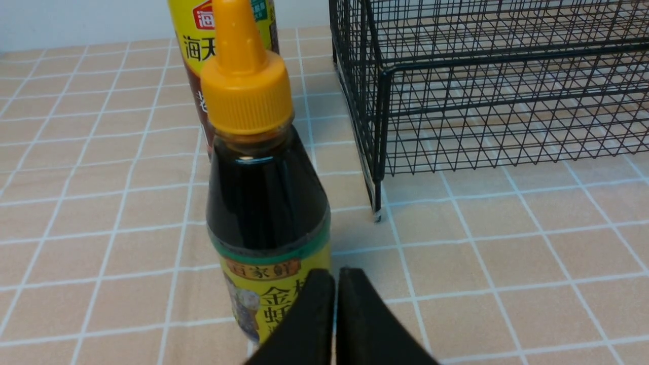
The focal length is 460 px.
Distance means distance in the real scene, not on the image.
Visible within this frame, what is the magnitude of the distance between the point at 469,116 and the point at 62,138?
0.36 meters

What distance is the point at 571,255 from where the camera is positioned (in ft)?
0.98

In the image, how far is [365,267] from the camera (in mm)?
293

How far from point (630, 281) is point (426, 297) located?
12.9 centimetres

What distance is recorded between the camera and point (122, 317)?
0.878ft

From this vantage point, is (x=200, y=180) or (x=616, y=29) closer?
(x=200, y=180)

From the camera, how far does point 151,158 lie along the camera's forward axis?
1.245 ft

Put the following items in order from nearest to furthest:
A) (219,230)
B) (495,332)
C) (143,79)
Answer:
(219,230)
(495,332)
(143,79)

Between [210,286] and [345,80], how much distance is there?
23.5 centimetres

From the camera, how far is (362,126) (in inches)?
12.91

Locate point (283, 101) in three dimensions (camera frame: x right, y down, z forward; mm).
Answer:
(-15, -30, 160)

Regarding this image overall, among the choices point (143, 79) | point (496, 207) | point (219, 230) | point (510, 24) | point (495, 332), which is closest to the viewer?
point (219, 230)

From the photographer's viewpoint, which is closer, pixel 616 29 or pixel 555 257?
pixel 555 257

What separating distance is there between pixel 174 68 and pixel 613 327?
0.46m

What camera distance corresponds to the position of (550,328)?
0.853 ft

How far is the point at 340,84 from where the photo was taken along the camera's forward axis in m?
0.47

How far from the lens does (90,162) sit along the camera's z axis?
37.7 centimetres

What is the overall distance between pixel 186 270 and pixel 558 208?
0.26m

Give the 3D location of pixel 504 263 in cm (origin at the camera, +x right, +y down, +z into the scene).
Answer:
(11.4, 4.9, 29.5)

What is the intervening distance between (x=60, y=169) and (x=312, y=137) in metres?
0.21

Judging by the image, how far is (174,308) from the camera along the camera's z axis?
0.891ft

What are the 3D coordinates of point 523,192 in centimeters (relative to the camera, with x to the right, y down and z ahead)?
(14.7, 0.4, 34.4)

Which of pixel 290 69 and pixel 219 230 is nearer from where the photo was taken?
pixel 219 230
